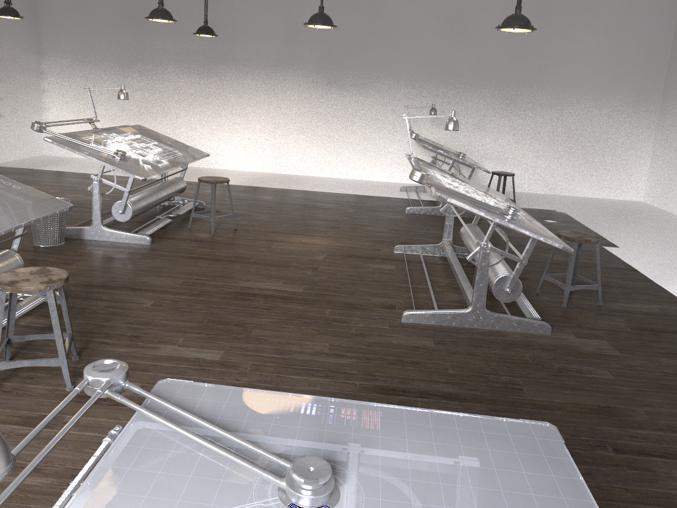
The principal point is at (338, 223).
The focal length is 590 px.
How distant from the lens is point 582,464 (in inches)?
97.6

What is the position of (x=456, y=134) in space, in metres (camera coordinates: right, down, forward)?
(1.98, -1.49, 9.85)

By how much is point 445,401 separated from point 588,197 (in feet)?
26.3

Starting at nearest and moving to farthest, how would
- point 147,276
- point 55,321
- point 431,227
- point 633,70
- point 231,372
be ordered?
point 55,321, point 231,372, point 147,276, point 431,227, point 633,70

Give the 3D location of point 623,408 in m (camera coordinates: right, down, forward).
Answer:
(1.44, 0.94, 2.97)

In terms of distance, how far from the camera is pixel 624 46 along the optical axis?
938 centimetres

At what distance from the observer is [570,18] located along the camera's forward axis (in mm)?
9345

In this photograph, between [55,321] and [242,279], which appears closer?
[55,321]

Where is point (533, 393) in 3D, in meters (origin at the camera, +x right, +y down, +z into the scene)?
(1.02, 0.89, 3.06)

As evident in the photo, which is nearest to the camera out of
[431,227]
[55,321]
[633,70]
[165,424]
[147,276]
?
[165,424]

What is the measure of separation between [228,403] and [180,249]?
4075 mm

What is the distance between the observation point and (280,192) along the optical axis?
27.4ft

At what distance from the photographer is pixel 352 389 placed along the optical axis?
9.73ft

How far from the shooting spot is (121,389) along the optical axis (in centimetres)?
129

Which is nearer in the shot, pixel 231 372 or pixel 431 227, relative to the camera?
pixel 231 372

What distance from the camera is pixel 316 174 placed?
1015 centimetres

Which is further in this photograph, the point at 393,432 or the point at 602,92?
the point at 602,92

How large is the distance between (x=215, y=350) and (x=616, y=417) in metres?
2.11

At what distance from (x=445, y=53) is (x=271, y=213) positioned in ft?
14.9

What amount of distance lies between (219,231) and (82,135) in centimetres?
156

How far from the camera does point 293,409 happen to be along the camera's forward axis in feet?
4.24

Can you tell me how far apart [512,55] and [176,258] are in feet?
22.7

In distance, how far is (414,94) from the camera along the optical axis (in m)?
9.75
